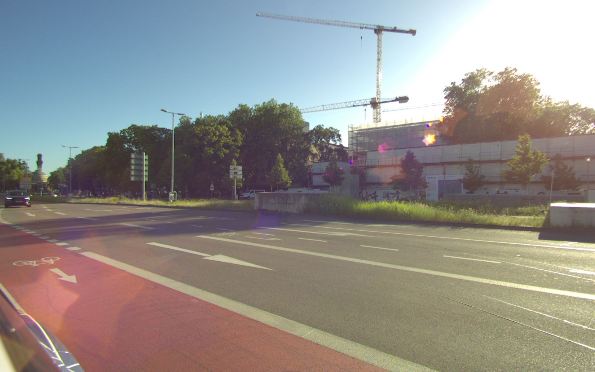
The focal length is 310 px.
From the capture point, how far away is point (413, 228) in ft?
35.5

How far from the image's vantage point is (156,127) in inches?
3074

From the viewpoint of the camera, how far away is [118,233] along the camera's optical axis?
1079cm

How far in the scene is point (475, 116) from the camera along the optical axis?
51.0 m

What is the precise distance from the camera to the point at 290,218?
50.1 ft

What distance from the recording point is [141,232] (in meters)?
11.1

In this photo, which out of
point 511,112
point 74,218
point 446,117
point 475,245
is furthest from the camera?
point 446,117

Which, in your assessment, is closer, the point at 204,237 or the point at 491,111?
the point at 204,237

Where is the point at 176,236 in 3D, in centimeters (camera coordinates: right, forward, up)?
(-381, 1012, -163)

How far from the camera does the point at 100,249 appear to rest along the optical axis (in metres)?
7.96

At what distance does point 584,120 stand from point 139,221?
6815 cm

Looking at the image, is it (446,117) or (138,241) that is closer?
(138,241)

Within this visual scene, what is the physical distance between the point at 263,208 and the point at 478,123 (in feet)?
171

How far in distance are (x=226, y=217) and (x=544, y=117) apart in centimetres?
5089

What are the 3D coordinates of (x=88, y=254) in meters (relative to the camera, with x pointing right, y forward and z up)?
(-4.77, 7.21, -1.58)

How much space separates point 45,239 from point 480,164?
48.2 m

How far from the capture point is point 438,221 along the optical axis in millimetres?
11882

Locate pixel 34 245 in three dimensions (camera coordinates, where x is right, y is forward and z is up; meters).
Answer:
(-7.10, 8.50, -1.62)

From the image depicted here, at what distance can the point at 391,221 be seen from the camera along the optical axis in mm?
12994

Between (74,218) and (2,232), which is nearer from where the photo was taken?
(2,232)

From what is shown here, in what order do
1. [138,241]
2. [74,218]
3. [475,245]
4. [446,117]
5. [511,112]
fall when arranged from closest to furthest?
[475,245], [138,241], [74,218], [511,112], [446,117]

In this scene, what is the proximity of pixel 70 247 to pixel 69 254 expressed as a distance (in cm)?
117

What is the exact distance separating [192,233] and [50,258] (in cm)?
416
